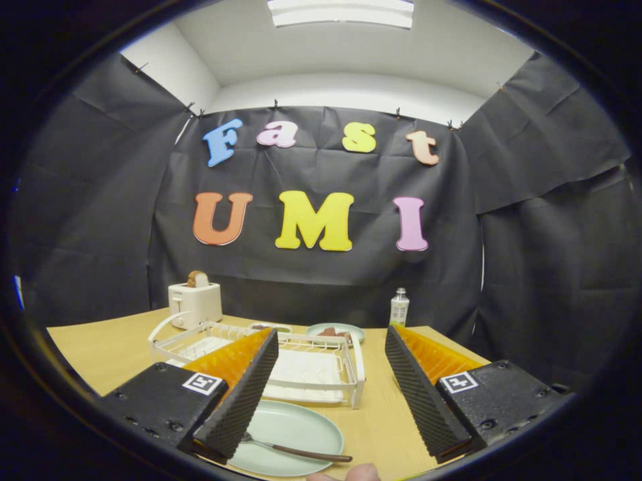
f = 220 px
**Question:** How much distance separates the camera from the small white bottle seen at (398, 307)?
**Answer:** 62.9 cm

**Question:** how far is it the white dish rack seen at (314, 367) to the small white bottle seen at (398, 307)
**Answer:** 35.1 cm

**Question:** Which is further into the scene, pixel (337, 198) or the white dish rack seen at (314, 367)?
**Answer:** Pixel (337, 198)

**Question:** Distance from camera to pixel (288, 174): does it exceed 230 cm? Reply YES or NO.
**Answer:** NO

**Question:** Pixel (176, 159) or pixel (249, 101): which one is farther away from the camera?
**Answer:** Pixel (249, 101)

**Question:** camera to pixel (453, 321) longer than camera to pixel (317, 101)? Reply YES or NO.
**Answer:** NO

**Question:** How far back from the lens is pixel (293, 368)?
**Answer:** 41.2 cm

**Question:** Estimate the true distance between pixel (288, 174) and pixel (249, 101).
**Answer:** 81.0 cm

